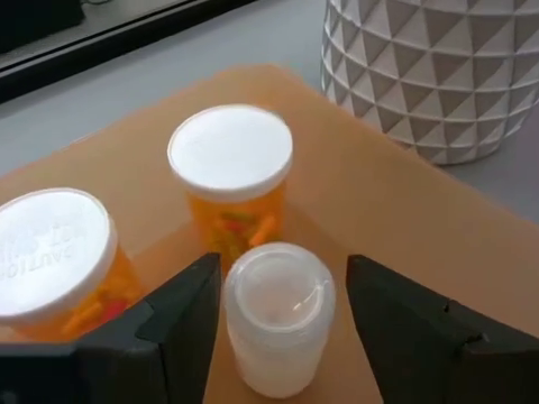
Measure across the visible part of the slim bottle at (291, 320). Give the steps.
Physical span: about 3.0 cm
Edge pixels: (226, 320), (332, 320)
Apparent span = 332 - 226 = 106 px
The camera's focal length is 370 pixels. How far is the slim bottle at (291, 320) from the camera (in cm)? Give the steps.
Depth = focal length * physical span / apparent span = 370 * 3.0 / 106 = 10.5 cm
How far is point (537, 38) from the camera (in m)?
0.143
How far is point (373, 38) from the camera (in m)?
0.169
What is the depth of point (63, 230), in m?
0.110
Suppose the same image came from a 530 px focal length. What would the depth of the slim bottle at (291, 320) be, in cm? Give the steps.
Depth = focal length * physical span / apparent span = 530 * 3.0 / 106 = 15.0 cm
